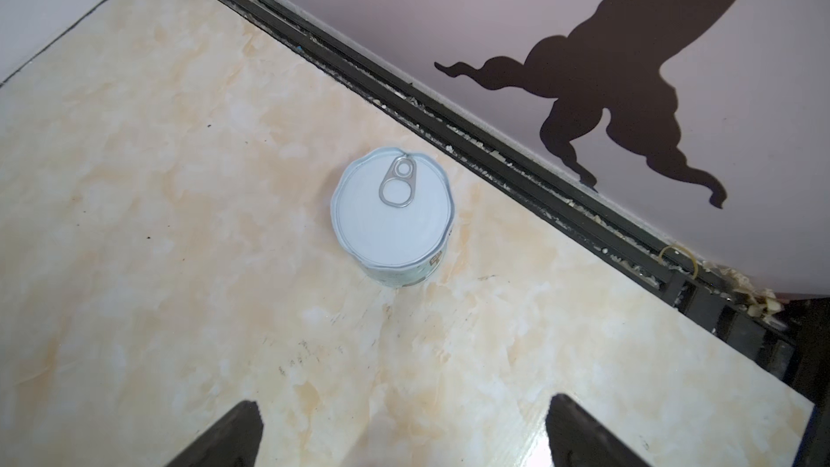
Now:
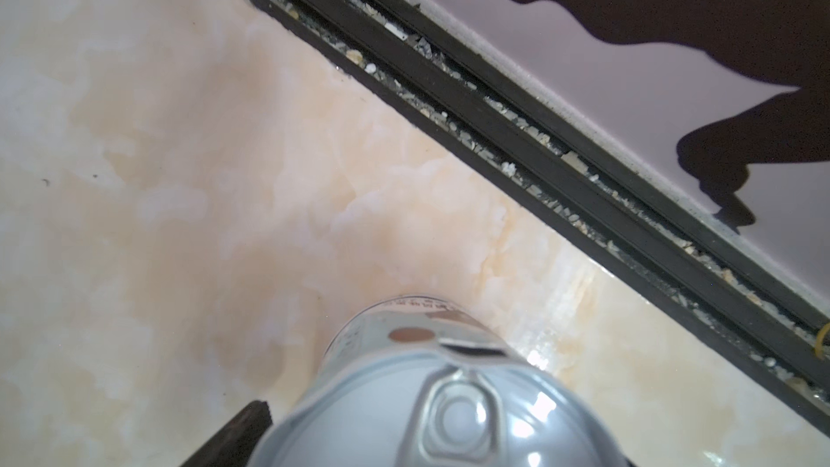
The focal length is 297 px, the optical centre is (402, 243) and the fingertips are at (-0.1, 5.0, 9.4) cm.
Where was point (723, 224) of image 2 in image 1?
[586, 187]
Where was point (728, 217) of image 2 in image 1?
[586, 181]
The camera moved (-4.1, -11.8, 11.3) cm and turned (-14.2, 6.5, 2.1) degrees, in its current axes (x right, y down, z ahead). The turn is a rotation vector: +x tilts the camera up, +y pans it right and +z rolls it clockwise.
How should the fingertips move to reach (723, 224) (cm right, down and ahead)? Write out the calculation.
In image 1: (586, 187)
Lens distortion: small
With the camera's turn undone = (586, 187) rotated by (14.2, -6.5, -2.1) degrees = (551, 105)
Disparity in x = 551 - 723 = -172 px
Pixels from centre = 551 - 402 = 149 px
Depth = (focal length · move right - pixels from centre · move ahead) / disparity = (297 · (-4.1) - 149 · 11.3) / (-172) = (-1217.7 - 1683.7) / (-172) = -2901.4 / (-172) = 16.9 cm
Right of the camera = (x - centre x) · depth / focal length = (723 - 402) · 16.9 / 297 = 18.3 cm
Down from the camera = (y - centre y) · depth / focal length = (224 - 243) · 16.9 / 297 = -1.1 cm
Offset = (right, down, depth) - fingertips = (18.3, -1.1, 16.9) - (-0.1, 5.0, 9.4) = (18.4, -6.1, 7.5) cm
If I closed now, would that point be between the fingertips? no
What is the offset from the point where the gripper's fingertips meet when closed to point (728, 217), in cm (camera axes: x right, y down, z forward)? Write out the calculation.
In image 1: (586, 181)
Lens distortion: small
With the camera's turn undone = (586, 181) rotated by (14.2, -6.5, -2.1) degrees = (552, 98)
Disparity in x = 552 - 728 = -176 px
Pixels from centre = 552 - 402 = 150 px
Depth = (focal length · move right - pixels from centre · move ahead) / disparity = (297 · (-4.1) - 150 · 11.3) / (-176) = (-1217.7 - 1695) / (-176) = -2912.7 / (-176) = 16.5 cm
Right of the camera ≈ 18.2 cm
Down from the camera ≈ -1.3 cm
Offset = (right, down, depth) - fingertips = (18.2, -1.3, 16.5) - (-0.1, 5.0, 9.4) = (18.3, -6.3, 7.1) cm
If I closed now, would that point be between the fingertips? no
